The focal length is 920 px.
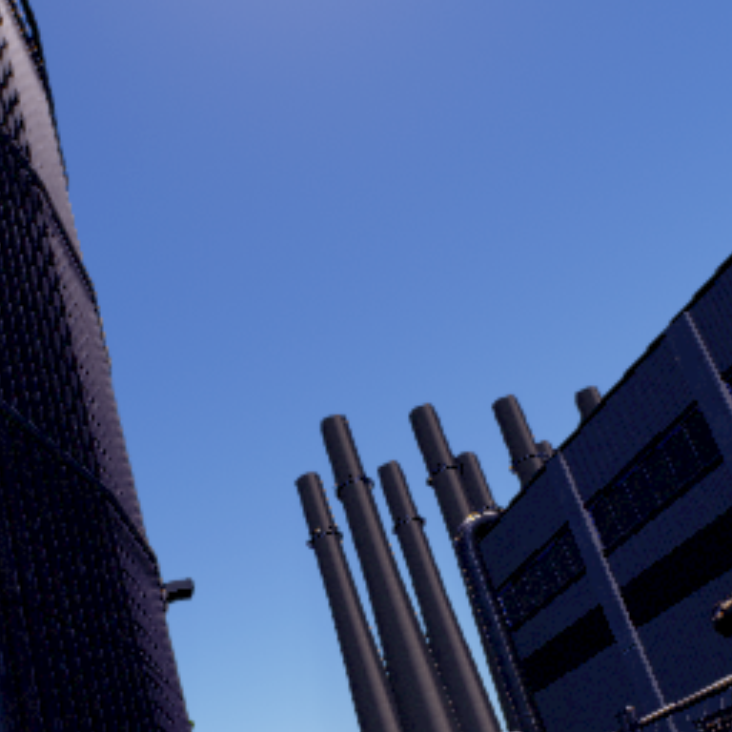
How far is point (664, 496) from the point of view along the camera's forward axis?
2846 cm

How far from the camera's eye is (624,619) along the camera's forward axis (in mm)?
29938

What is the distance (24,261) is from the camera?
7329 millimetres

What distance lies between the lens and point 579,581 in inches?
1285

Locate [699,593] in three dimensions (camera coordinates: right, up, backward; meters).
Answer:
(10.13, -7.03, -26.92)

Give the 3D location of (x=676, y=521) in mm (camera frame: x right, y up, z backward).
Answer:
(9582, -4981, -27809)

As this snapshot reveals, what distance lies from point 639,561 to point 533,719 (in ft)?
30.1

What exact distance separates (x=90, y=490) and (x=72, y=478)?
0.28 meters

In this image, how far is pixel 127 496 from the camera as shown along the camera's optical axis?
7.97 m

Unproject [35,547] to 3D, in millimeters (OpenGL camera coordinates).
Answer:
(-1971, -1114, -5352)

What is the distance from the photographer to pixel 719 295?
26089 millimetres

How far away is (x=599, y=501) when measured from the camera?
103 ft

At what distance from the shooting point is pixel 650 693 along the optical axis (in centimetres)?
2877

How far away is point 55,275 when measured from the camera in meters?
8.00
